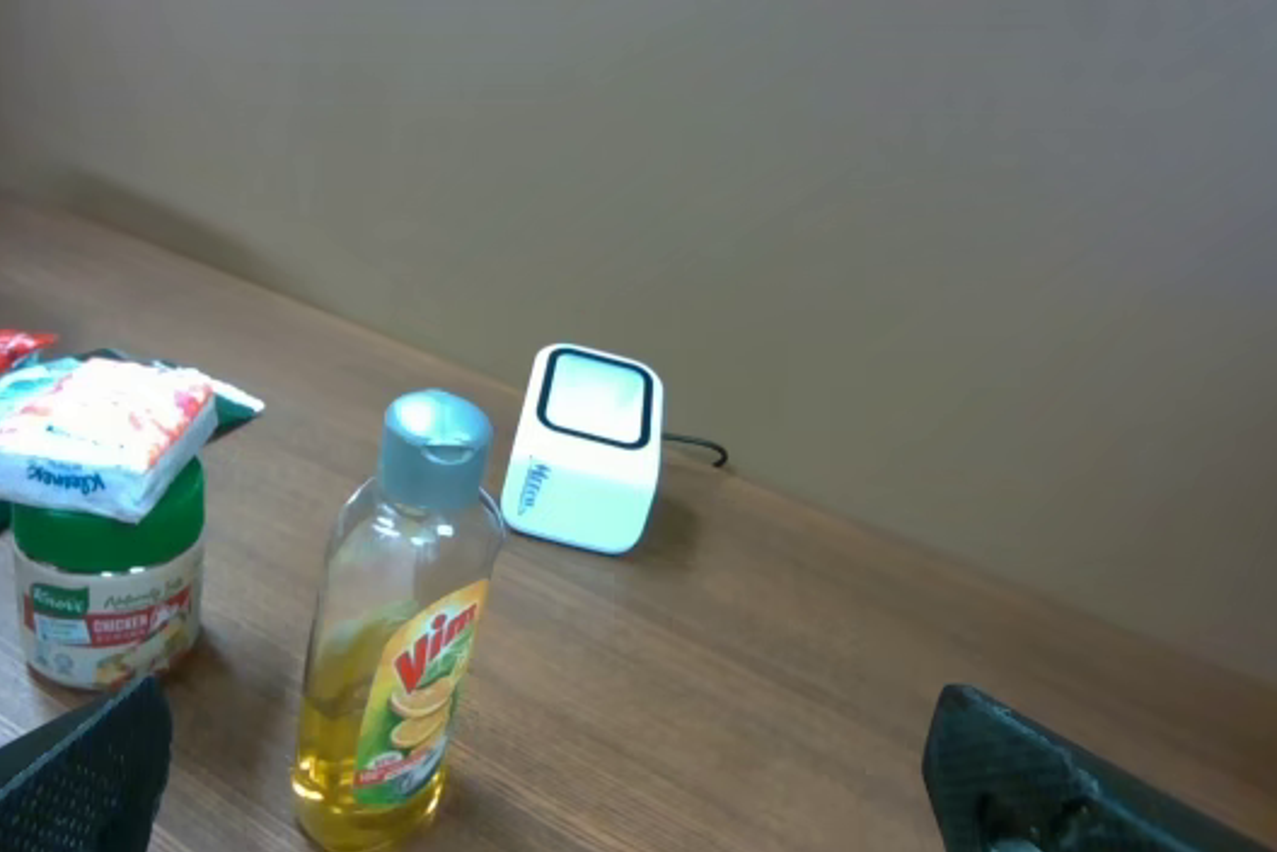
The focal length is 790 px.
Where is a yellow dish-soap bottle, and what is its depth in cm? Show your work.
Position in the image: (419, 533)
Opposite edges: (317, 604), (472, 642)
Apparent size = sqrt((472 - 317)**2 + (642 - 604)**2) = 160 px
Real size ~ 4.9 cm
Distance = focal length * real size / apparent size = 790 * 4.9 / 160 = 24.2 cm
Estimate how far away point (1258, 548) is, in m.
0.51
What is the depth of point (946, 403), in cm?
55.7
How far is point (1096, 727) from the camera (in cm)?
44.3
